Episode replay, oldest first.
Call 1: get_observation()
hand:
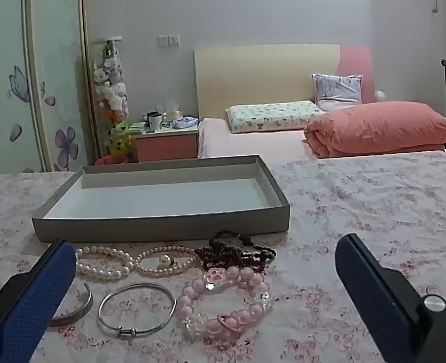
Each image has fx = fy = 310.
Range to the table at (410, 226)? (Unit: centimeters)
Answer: ~35 cm.
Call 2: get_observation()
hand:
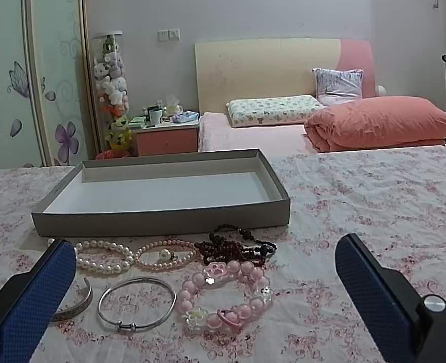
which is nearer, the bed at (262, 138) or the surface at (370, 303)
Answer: The surface at (370, 303).
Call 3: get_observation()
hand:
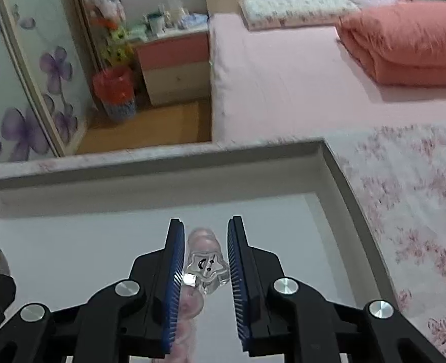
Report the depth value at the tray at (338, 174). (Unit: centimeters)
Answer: ~22 cm.
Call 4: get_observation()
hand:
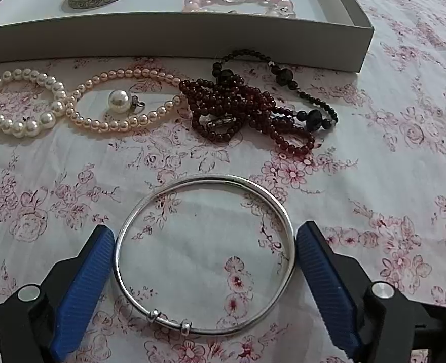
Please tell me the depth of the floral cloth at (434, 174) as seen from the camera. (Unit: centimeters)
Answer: ~15 cm.
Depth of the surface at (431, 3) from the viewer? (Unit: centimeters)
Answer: ~29 cm.
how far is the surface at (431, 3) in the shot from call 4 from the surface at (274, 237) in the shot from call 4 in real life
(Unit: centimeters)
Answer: ~38 cm.
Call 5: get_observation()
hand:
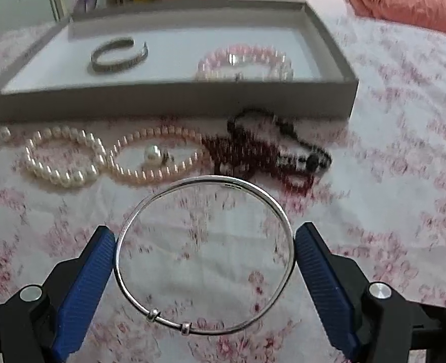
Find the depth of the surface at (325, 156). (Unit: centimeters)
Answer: ~20 cm.
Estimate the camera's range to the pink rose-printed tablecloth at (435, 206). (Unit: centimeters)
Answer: ~17 cm.
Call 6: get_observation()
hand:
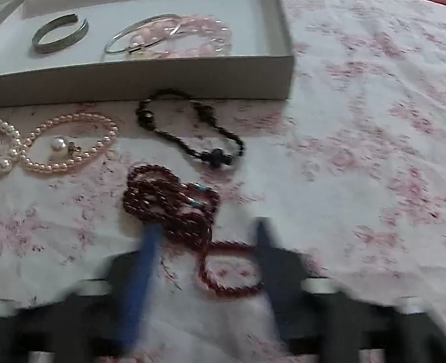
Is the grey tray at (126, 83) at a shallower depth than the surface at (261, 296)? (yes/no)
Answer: No.
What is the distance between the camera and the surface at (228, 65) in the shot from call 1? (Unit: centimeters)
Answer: ~228 cm.
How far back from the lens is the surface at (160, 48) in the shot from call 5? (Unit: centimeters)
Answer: ~32 cm.
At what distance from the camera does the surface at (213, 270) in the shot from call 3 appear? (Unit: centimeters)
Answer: ~12 cm.
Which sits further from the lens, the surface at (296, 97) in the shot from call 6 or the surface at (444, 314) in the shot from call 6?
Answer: The surface at (296, 97) in the shot from call 6.
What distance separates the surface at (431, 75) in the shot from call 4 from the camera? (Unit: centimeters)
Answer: ~19 cm.
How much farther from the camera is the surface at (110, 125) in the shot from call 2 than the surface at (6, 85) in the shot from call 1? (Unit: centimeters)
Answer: 105 cm.
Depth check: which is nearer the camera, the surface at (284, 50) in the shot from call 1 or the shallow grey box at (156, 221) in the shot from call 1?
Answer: The shallow grey box at (156, 221) in the shot from call 1.
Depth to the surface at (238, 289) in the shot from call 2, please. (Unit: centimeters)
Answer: ~28 cm.
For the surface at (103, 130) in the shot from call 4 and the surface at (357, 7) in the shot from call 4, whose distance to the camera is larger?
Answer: The surface at (357, 7) in the shot from call 4.
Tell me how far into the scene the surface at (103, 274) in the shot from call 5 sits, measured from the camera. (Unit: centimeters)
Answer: ~10 cm.
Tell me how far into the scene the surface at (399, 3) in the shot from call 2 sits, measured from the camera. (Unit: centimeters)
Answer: ~217 cm.
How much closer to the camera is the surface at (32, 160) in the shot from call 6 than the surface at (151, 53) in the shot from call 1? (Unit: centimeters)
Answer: 209 cm.
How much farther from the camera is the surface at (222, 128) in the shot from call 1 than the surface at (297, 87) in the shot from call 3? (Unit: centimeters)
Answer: 111 cm.
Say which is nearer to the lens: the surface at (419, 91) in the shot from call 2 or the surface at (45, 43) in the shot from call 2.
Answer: The surface at (45, 43) in the shot from call 2.
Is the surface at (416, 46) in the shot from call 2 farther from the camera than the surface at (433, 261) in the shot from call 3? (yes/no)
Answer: Yes.
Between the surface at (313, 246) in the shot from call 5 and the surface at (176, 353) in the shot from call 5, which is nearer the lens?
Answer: The surface at (313, 246) in the shot from call 5.
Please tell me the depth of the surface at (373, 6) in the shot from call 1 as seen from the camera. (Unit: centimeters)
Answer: ~219 cm.
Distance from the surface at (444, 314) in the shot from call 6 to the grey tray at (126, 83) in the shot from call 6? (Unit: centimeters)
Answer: ~23 cm.
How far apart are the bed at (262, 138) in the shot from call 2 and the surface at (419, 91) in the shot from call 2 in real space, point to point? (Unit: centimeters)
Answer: ~190 cm.
